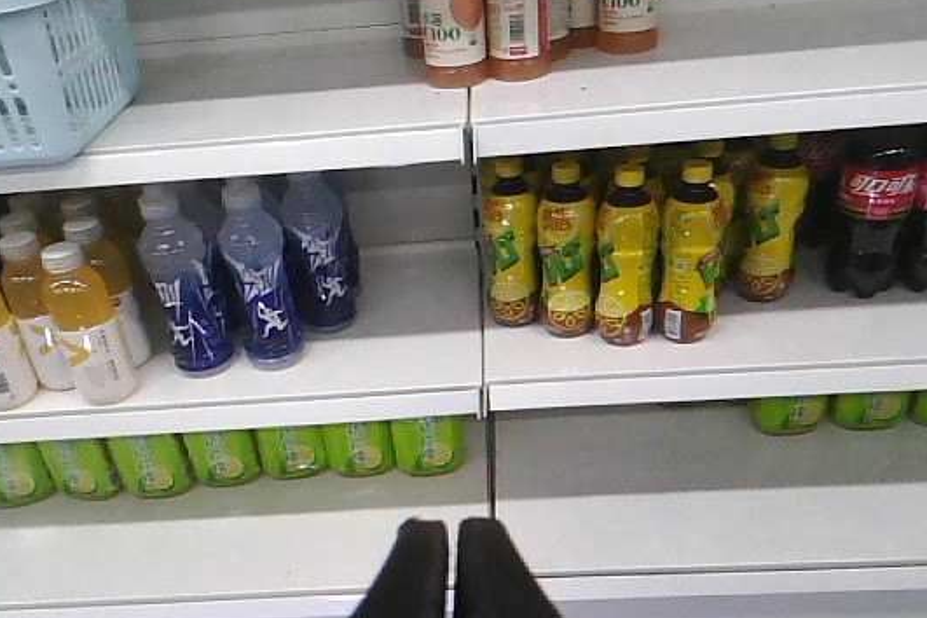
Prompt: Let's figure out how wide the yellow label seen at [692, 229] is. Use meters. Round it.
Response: Around 0.06 m.

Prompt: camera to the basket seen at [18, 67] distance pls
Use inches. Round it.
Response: Around 28 in.

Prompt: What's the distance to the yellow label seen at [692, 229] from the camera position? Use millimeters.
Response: Around 921 mm.

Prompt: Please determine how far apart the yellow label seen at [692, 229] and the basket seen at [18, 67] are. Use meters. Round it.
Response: Around 0.65 m.

